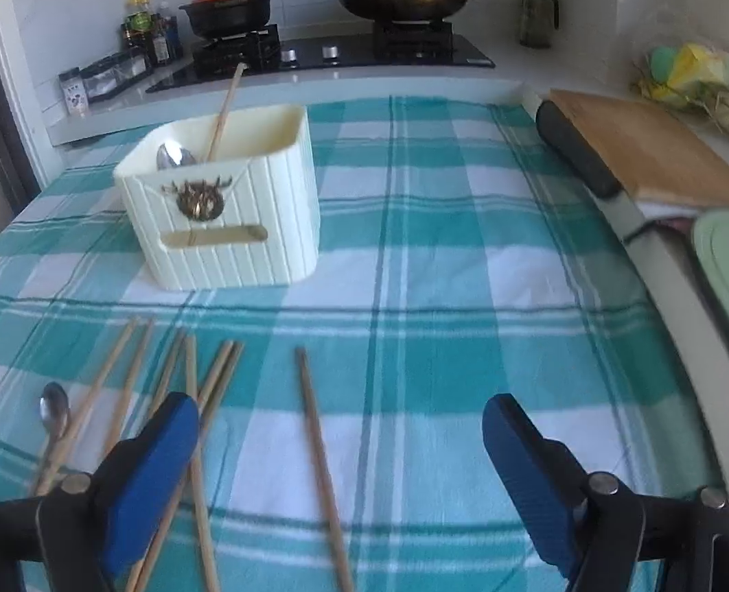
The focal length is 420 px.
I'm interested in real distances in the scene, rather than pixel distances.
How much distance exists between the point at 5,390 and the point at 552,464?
1.388ft

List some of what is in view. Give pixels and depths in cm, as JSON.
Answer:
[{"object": "lone chopstick", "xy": [332, 512], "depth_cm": 22.1}, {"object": "spoon bowl", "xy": [176, 156], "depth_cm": 38.0}, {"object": "cream utensil box", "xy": [226, 203], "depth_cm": 30.8}, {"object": "wooden cutting board", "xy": [648, 151], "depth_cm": 38.6}, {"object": "metal spoon", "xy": [54, 419], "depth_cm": 24.8}]

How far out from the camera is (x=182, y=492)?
0.749 feet

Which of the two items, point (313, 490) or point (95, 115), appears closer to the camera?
point (313, 490)

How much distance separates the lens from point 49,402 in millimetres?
251

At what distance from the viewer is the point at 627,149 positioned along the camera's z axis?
0.386 m

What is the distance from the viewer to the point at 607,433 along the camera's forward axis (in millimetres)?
242

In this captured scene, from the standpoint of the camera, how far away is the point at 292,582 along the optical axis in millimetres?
191

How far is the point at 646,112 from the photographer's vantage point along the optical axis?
49.5 cm

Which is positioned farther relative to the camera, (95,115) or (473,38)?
(473,38)

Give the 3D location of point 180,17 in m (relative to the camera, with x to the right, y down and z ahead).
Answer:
(-0.567, -0.875, 1.022)

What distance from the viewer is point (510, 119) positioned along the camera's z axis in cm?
64.4

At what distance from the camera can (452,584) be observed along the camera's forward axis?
0.613 ft

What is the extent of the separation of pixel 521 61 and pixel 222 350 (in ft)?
2.849

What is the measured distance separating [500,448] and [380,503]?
15.2 centimetres

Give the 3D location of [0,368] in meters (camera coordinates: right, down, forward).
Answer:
(-0.356, 0.077, 0.296)

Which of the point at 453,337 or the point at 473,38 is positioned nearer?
the point at 453,337

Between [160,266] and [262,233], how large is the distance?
0.105m
